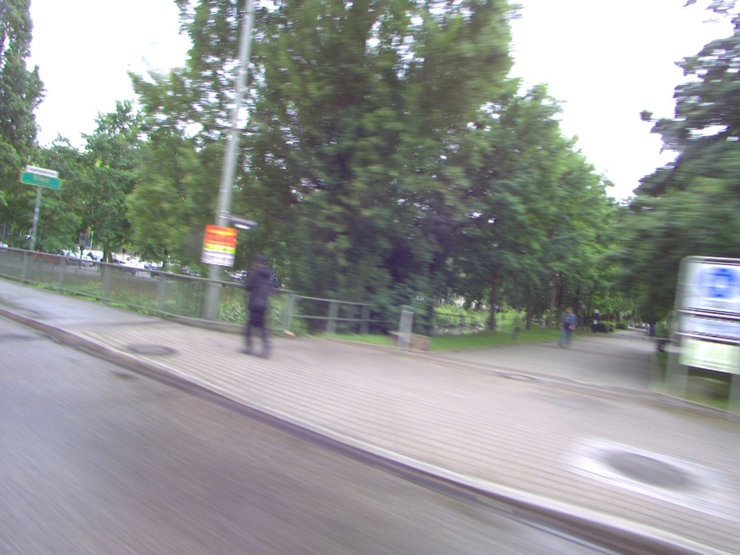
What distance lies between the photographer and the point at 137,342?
7544 millimetres

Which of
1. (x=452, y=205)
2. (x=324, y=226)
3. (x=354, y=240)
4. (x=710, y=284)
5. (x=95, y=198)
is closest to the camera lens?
(x=710, y=284)

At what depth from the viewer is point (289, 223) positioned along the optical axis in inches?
523

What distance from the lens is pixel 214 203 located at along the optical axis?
12.0 m

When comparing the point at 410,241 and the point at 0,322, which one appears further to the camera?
the point at 410,241

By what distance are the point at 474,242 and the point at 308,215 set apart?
11.4 metres

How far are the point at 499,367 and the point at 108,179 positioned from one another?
38481mm

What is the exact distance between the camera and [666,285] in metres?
11.7

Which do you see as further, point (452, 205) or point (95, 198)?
point (95, 198)

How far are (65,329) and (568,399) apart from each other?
8288 mm

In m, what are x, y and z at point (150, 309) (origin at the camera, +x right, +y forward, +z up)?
(-5.05, 10.62, -0.70)

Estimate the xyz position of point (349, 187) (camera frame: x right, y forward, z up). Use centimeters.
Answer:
(-55, 1234, 234)

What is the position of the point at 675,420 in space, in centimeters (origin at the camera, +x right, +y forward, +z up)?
(448, 652, -202)

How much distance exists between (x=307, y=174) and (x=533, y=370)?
25.3 ft

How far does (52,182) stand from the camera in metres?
14.5

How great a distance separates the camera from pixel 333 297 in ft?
42.5

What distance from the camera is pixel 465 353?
1294cm

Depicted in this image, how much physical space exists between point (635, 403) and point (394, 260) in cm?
1133

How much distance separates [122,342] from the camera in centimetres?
736

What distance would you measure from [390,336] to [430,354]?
327cm

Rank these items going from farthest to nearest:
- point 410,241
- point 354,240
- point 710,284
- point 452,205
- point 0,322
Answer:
point 410,241, point 452,205, point 354,240, point 0,322, point 710,284

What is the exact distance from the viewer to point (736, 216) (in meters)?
9.52

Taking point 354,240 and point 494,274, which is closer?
point 354,240
